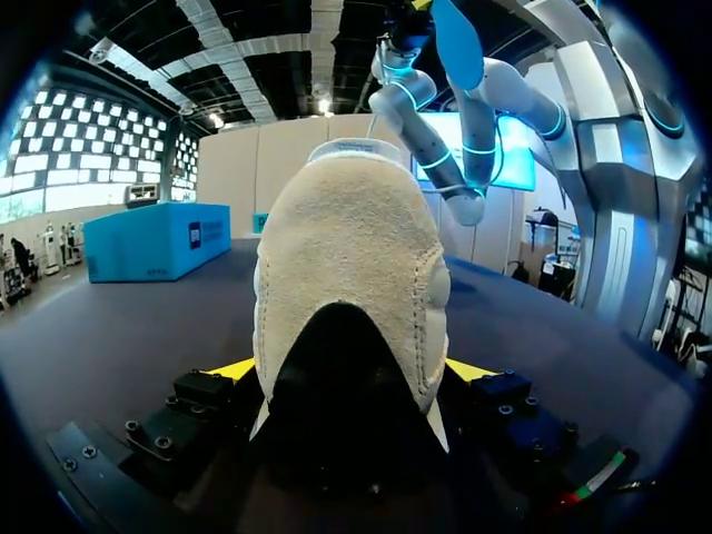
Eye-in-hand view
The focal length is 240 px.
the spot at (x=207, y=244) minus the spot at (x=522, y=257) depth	-1.89 m
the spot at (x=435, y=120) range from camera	1.65 m
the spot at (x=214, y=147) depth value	2.08 m
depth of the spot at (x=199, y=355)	0.15 m
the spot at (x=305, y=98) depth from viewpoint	4.69 m
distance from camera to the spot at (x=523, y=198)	2.27 m
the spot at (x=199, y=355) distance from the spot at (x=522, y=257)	3.15 m
